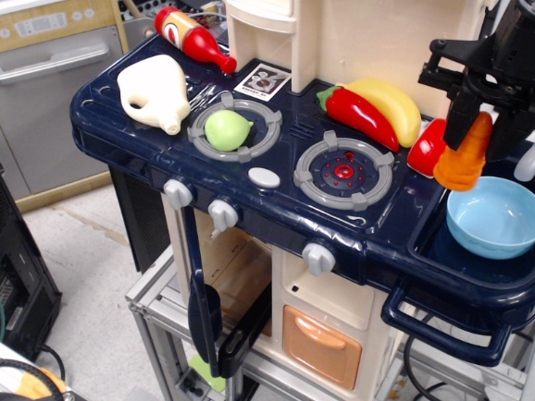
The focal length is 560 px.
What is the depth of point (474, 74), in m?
0.34
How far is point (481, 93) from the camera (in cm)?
33.8
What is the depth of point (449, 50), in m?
0.33
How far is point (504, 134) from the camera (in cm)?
35.5
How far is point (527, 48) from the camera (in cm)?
30.8
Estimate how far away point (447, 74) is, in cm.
34.6
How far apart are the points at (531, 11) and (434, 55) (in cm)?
6.4
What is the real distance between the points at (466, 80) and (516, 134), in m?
0.05
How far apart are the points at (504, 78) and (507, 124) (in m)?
0.04
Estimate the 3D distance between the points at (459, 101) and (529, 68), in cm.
4.3
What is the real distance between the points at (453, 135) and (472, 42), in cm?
5.9
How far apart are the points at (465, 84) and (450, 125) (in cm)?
3.1
